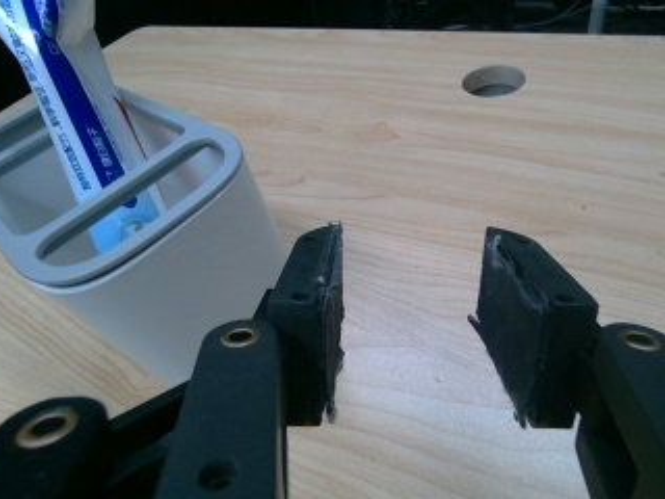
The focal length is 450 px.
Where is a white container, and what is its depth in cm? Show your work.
Location: (183, 275)
Edge pixels: (46, 291), (210, 127)
Size in the image = √((210 − 46)² + (291 − 127)²) = 232 px
Real size ≈ 7.7 cm
Distance from the camera = focal length × real size / size in the image = 450 × 7.7 / 232 = 14.9 cm
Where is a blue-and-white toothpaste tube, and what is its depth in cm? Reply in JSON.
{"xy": [44, 28], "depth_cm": 15.8}
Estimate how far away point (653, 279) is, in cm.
21.6
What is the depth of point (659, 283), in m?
0.214
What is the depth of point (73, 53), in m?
0.168
